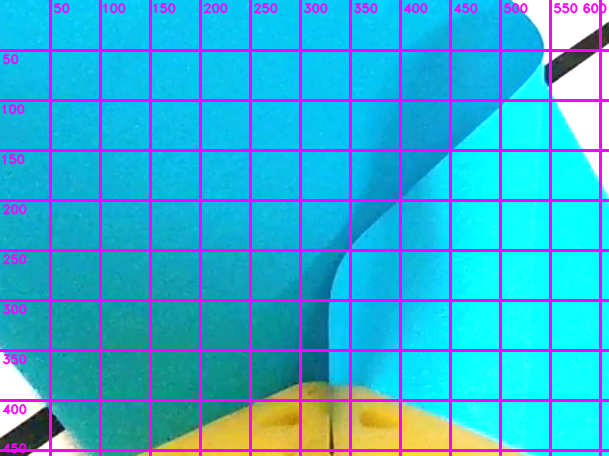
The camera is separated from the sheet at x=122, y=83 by 9cm.
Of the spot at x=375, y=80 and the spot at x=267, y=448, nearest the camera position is the spot at x=267, y=448.
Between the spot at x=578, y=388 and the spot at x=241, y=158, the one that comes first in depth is the spot at x=241, y=158.
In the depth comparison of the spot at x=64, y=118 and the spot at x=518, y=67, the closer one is the spot at x=64, y=118.
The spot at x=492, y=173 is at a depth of 11cm.
